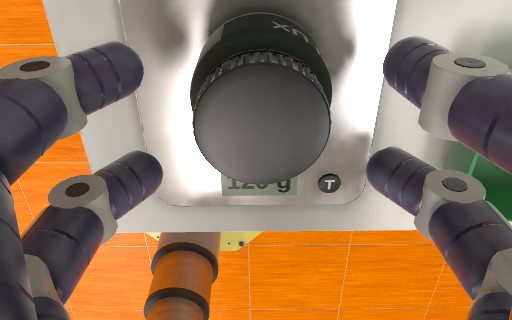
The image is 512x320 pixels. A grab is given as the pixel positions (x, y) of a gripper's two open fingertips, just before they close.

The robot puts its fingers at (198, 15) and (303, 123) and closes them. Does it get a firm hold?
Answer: No

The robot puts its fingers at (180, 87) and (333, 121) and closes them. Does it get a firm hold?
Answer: Yes

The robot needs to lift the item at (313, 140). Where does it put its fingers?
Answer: [[182, 99], [343, 92]]

